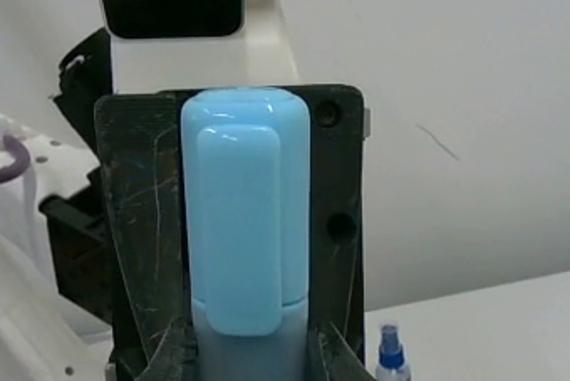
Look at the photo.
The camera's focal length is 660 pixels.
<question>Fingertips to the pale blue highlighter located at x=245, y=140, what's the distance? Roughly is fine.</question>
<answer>0.05 meters.</answer>
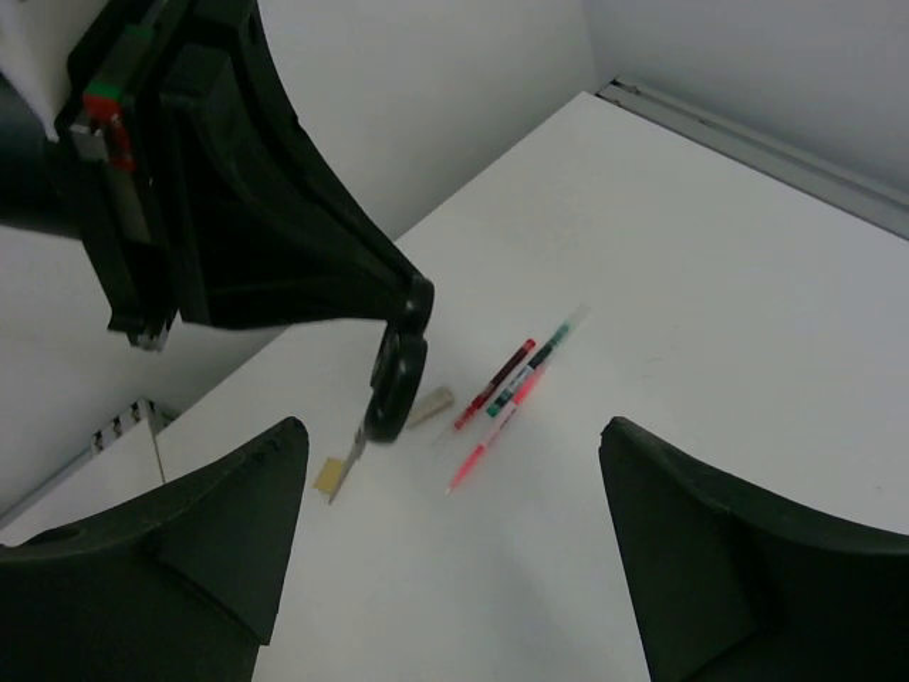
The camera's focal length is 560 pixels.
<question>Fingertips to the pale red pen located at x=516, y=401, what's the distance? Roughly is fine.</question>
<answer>0.37 meters.</answer>
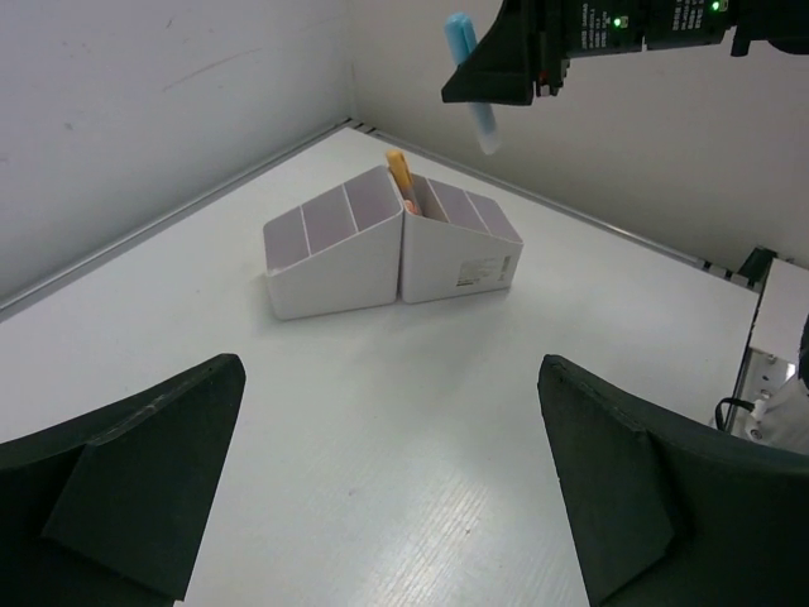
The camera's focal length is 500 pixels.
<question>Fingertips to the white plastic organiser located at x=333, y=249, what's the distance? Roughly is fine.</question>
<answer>0.37 meters.</answer>
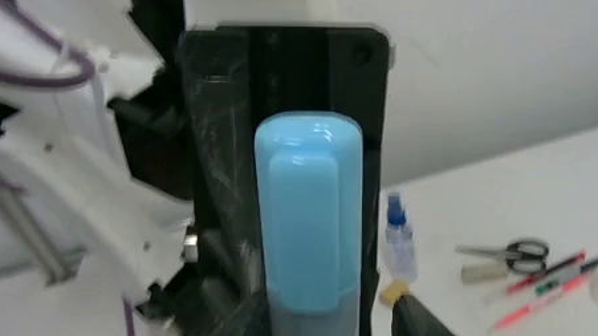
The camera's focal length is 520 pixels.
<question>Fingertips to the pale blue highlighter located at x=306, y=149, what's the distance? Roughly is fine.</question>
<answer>0.05 meters.</answer>
